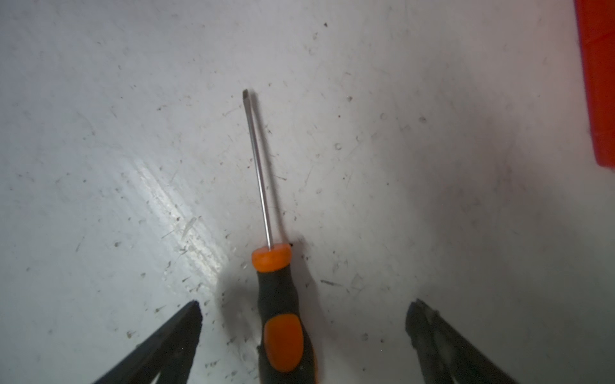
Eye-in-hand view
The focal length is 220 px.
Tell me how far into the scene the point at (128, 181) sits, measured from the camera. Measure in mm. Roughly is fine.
108

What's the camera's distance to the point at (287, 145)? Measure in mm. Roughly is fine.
112

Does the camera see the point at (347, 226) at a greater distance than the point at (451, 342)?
Yes.

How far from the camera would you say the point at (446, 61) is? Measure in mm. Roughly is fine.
118

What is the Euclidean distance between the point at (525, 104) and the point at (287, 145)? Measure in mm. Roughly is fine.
134

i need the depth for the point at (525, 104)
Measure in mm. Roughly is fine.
120

